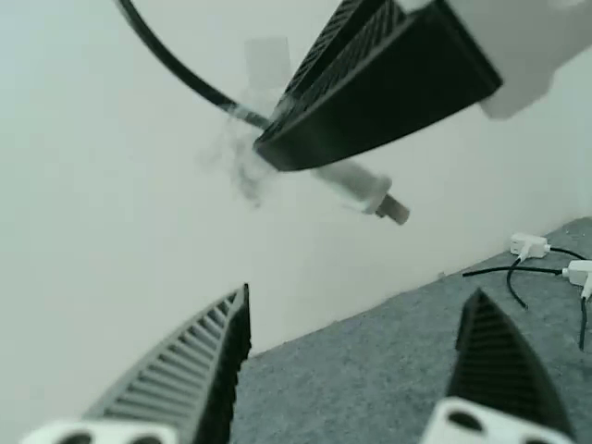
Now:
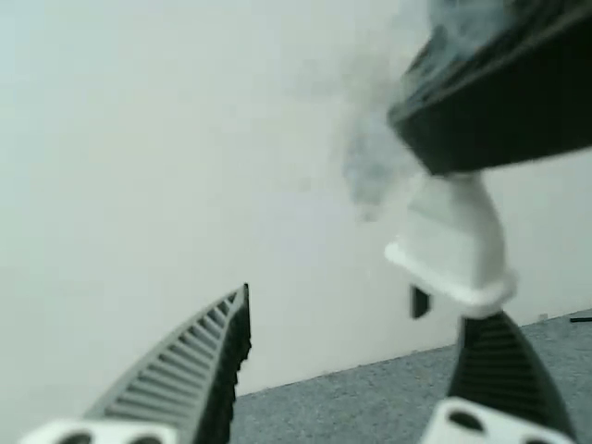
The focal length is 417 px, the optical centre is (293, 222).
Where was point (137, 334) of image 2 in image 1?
[68, 336]
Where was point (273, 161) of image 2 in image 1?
[188, 144]
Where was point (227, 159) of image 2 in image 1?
[139, 147]
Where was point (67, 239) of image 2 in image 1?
out of view
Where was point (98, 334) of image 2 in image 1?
[25, 342]
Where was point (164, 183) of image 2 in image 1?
[73, 178]
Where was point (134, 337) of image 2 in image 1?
[65, 339]
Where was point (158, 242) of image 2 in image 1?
[77, 240]
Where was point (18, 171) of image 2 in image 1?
out of view
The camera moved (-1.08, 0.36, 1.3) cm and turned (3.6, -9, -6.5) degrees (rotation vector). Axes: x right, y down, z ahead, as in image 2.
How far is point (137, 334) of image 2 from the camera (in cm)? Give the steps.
In image 1: (68, 336)
Lens distortion: small
Without the rotation = (68, 336) rotated by (-3.6, 9, 6.5) degrees = (132, 334)
Shift in x = 132 - 137 = -5 px, too small to triangulate
Depth ≈ 50.6 cm
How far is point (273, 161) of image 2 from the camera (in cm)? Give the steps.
In image 1: (188, 144)
Lens distortion: small
Without the rotation = (188, 144) rotated by (-3.6, 9, 6.5) degrees = (264, 165)
Shift in x = 264 - 273 = -9 px, too small to triangulate
Depth ≈ 46.7 cm
